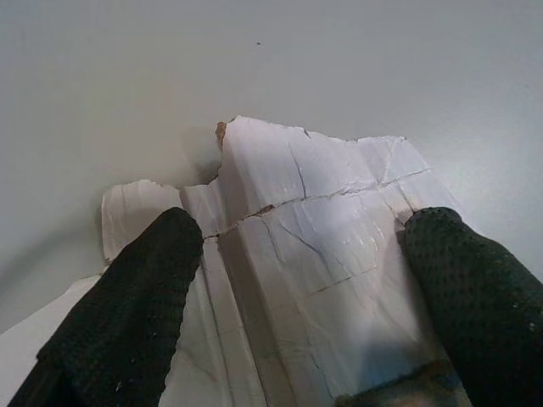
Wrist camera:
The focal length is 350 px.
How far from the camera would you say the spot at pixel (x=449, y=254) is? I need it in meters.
0.077m
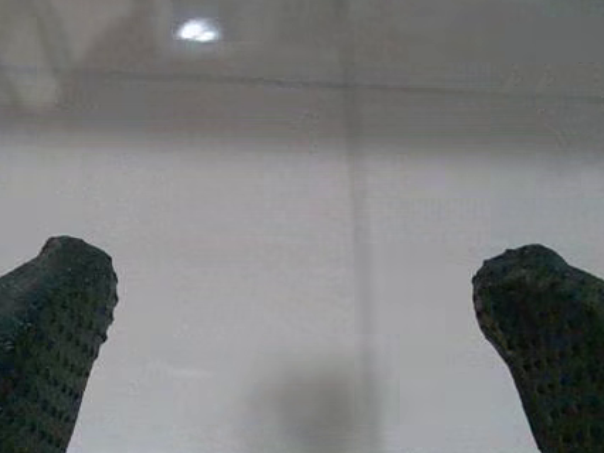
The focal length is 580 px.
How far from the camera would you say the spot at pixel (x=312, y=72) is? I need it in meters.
0.792m
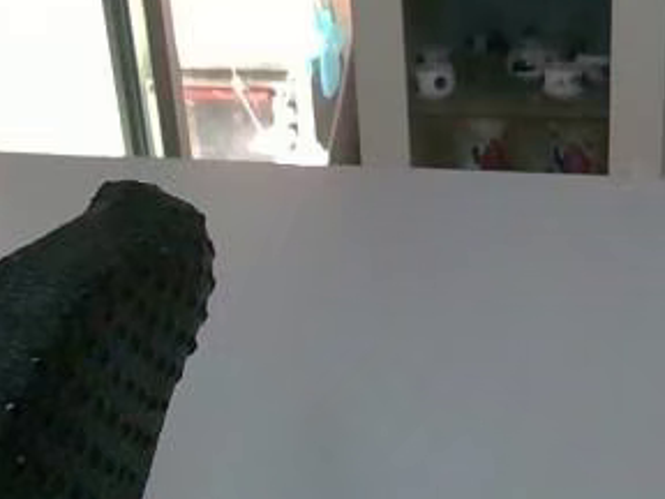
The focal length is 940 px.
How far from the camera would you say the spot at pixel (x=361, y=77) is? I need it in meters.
0.993m
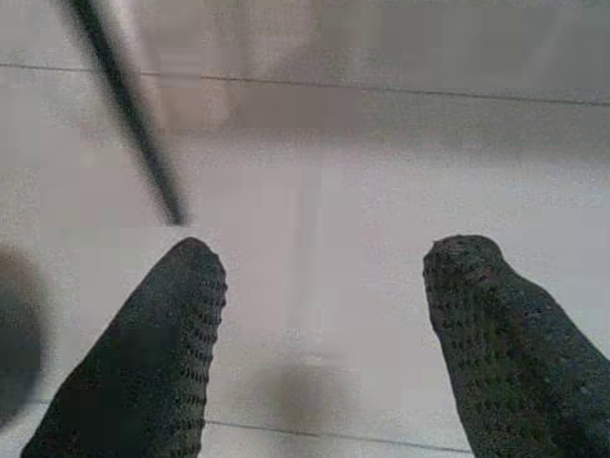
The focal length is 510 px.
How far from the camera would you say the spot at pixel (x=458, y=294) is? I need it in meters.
0.087m
